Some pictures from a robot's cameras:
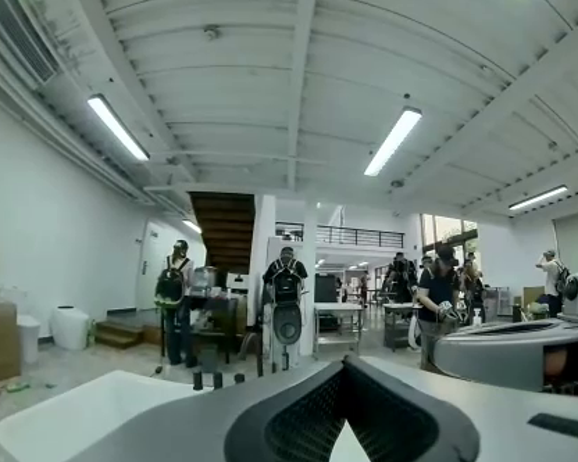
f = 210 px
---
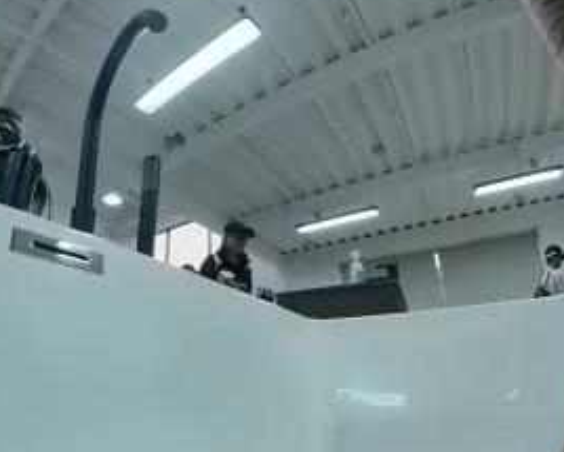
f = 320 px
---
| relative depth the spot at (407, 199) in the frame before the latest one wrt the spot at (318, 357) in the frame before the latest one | 0.87m |
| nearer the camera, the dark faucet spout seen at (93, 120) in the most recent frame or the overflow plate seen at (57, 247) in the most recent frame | the overflow plate |
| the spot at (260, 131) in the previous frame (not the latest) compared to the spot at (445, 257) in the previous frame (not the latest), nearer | the spot at (445, 257) in the previous frame (not the latest) |
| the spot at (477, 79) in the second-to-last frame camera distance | 1.20m |
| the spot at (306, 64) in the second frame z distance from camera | 2.87m |
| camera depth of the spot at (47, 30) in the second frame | 1.98m |
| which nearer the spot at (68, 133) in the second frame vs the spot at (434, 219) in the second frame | the spot at (68, 133) in the second frame |
